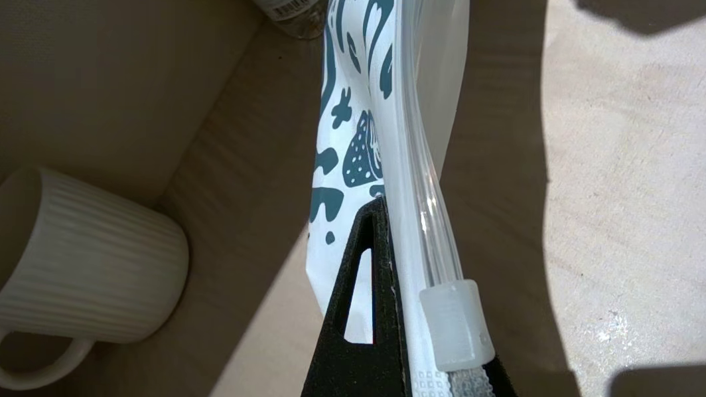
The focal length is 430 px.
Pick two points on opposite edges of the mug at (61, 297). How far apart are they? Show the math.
True size ≈ 12.5 cm
Edges: (25, 389), (104, 191)
Size in the image = √((104 - 25)² + (389 - 191)²) = 213 px
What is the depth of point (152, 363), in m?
0.274
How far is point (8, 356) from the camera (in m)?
0.259
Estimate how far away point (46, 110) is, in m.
0.263
